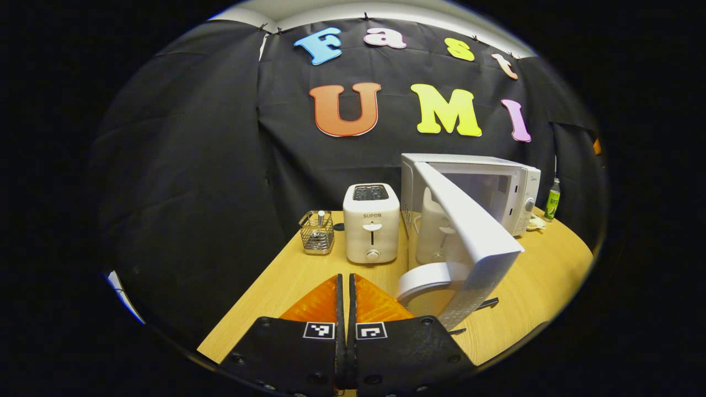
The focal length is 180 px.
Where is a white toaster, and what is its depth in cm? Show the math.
Position in the image: (371, 203)
Edge pixels: (344, 224), (399, 222)
Size in the image = sqrt((399 - 344)^2 + (224 - 222)^2) = 55 px
Real size: about 11.1 cm
Depth = focal length * real size / size in the image = 180 * 11.1 / 55 = 36.3 cm
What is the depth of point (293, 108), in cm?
63.5
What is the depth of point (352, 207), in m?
0.348
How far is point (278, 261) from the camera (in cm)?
39.2
